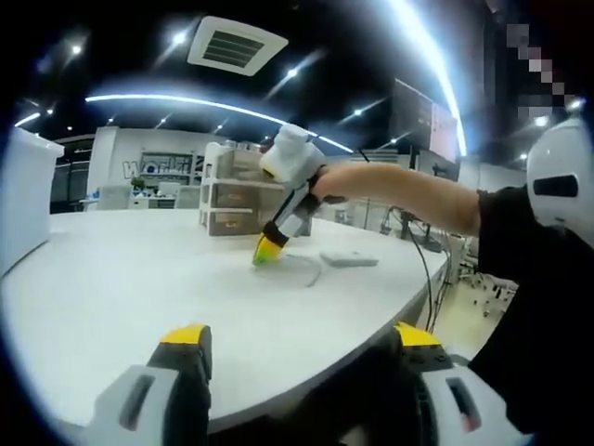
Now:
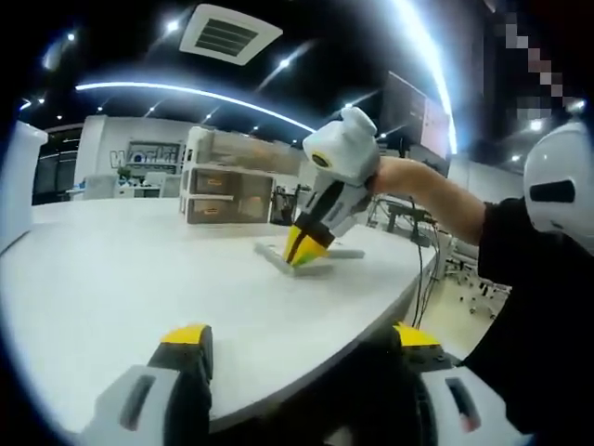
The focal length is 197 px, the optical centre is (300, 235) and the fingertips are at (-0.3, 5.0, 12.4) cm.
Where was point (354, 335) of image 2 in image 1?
[363, 340]
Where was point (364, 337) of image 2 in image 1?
[373, 341]
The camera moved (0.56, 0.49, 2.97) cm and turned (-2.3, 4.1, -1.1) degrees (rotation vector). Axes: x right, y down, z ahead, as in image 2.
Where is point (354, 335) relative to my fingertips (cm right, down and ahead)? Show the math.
Match in image 1: (363, 340)
Lens distortion: too large to triangulate
Estimated depth ~ 15.0 cm
Right of the camera ~ 4.6 cm
Down from the camera ~ 8.7 cm
Offset = (right, down, depth) - fingertips = (4.6, 8.7, 15.0) - (-0.3, 5.0, 12.4) = (4.9, 3.7, 2.6) cm
Between the fingers? no
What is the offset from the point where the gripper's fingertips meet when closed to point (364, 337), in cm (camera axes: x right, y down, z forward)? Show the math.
Match in image 1: (373, 341)
Lens distortion: too large to triangulate
Estimated depth ~ 16.2 cm
Right of the camera ~ 6.0 cm
Down from the camera ~ 9.7 cm
Offset = (right, down, depth) - fingertips = (6.0, 9.7, 16.2) - (-0.3, 5.0, 12.4) = (6.3, 4.7, 3.8) cm
Between the fingers? no
